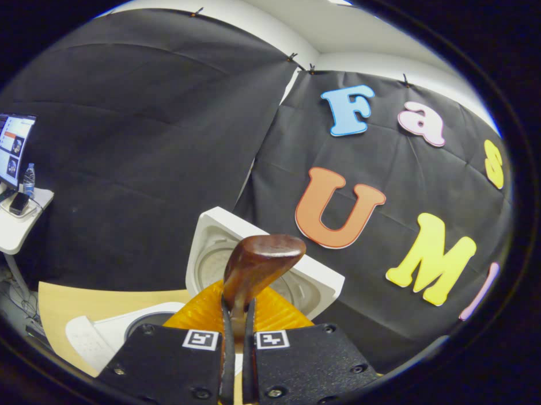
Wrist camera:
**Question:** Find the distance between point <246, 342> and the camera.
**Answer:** 6.3 cm

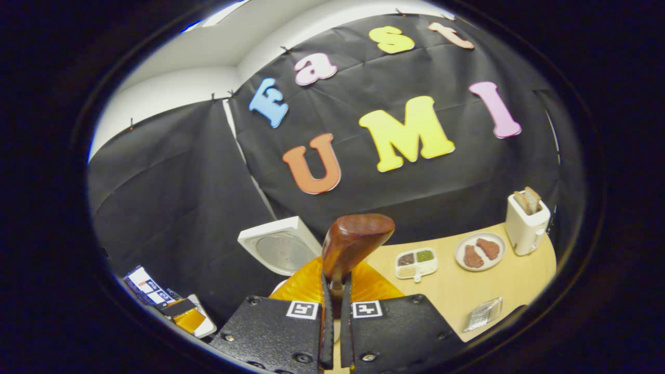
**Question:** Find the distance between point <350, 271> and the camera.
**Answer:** 10.5 cm

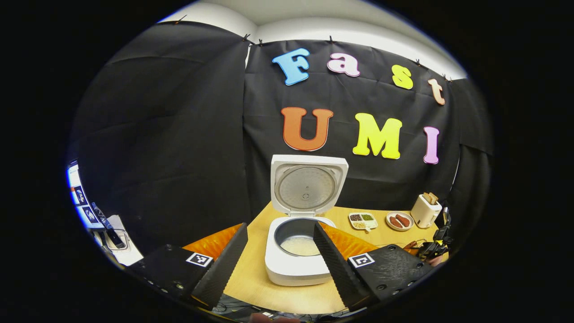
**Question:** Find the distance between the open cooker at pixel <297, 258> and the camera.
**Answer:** 29.7 cm

